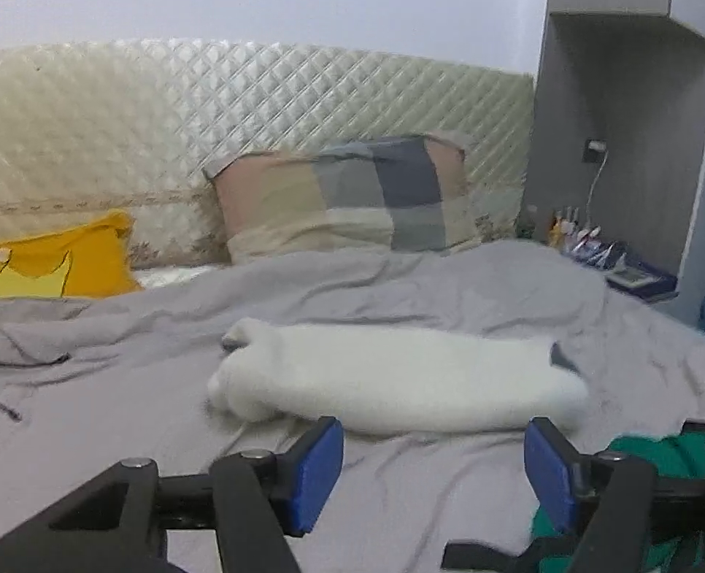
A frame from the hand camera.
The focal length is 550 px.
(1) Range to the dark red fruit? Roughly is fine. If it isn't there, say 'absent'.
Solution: absent
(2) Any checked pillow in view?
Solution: Yep.
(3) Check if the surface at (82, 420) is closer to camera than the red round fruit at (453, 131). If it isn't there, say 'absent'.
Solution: absent
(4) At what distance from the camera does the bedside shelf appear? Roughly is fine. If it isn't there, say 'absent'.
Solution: 1.5 m.
